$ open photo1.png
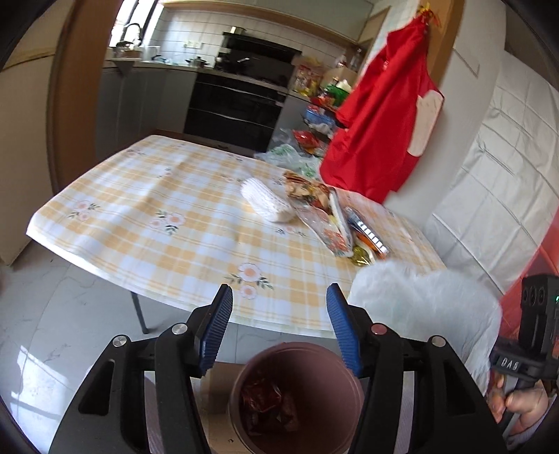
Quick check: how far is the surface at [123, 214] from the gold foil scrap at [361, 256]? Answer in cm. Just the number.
50.7
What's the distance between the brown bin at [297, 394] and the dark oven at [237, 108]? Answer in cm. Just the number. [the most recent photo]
213.6
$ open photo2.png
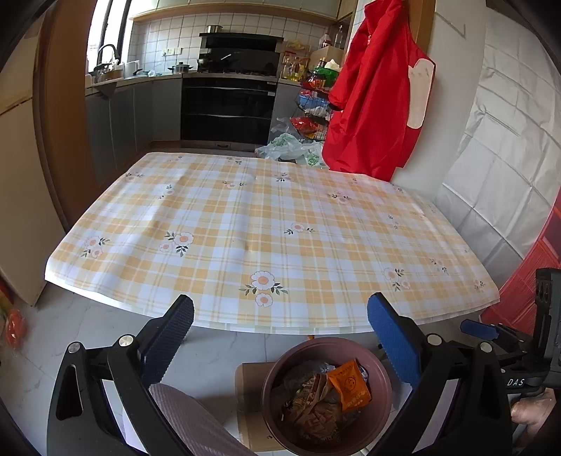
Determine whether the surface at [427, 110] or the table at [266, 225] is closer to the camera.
table at [266, 225]
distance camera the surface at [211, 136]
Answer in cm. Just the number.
194.2
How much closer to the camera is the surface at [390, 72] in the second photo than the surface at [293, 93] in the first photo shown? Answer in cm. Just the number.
118.5
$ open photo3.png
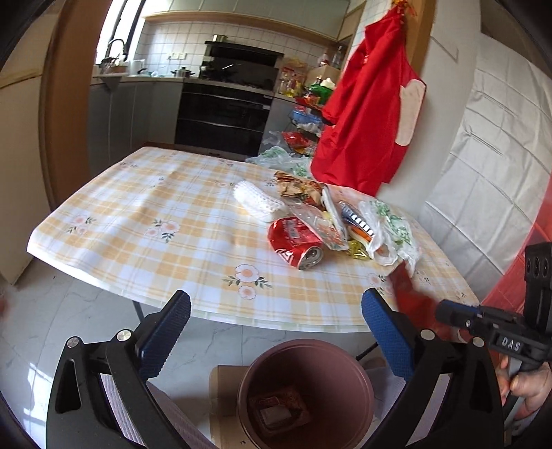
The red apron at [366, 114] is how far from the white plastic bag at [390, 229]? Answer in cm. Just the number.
45.7
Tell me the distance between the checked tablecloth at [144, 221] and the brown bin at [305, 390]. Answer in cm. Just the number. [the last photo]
53.2
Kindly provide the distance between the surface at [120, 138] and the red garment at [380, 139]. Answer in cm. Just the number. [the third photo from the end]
173.8
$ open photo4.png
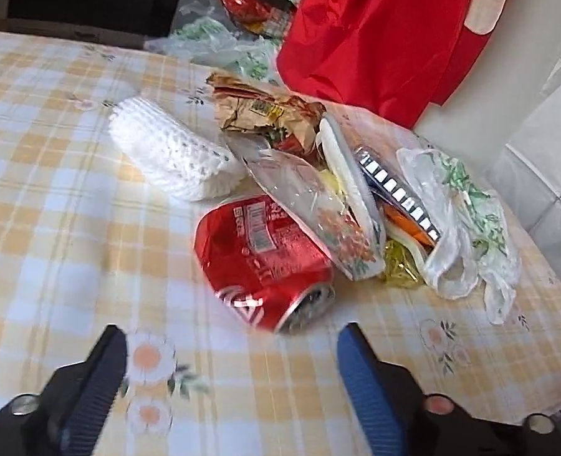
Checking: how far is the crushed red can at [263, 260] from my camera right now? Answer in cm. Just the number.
27.2
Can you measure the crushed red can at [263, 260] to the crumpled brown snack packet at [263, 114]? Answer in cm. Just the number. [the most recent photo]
19.4
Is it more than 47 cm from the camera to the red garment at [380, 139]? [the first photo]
Yes
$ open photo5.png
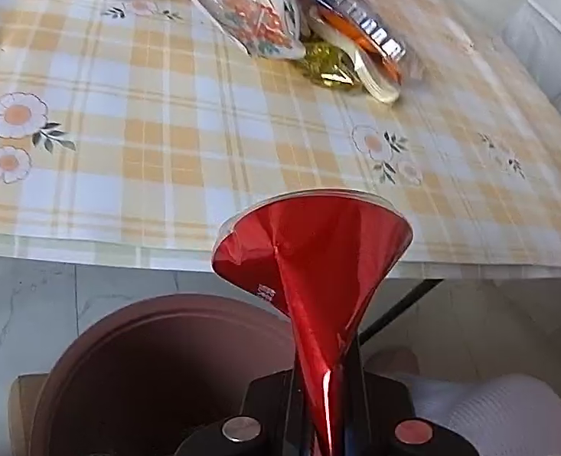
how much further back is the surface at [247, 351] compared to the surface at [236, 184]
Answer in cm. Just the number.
10.8
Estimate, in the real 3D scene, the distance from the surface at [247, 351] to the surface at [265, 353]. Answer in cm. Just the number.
1.7
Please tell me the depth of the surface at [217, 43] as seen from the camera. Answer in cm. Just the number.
36.8
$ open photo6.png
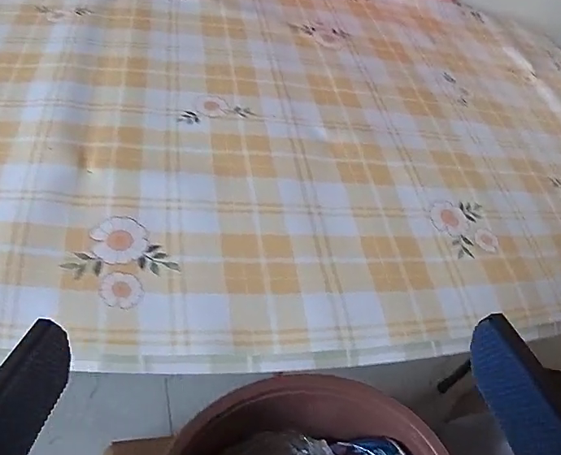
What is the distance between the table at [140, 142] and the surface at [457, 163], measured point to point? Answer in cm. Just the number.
29.9
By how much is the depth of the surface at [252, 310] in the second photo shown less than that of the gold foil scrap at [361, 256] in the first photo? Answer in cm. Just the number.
16.0
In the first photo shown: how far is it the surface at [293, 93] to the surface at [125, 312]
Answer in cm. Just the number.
204.5
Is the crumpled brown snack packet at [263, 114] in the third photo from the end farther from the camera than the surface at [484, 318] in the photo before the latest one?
No
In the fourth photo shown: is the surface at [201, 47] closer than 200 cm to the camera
Yes
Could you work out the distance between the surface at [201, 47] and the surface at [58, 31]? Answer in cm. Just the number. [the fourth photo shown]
103.3
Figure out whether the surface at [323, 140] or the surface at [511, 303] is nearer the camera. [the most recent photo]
surface at [511, 303]
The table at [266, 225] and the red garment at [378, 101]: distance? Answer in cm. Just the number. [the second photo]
57.8
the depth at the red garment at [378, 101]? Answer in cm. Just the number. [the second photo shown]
58.1
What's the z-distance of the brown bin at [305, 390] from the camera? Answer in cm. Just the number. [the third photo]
41.1
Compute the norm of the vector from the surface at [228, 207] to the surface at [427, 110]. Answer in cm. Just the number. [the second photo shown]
81.0
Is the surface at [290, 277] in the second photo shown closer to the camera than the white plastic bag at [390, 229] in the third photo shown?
Yes
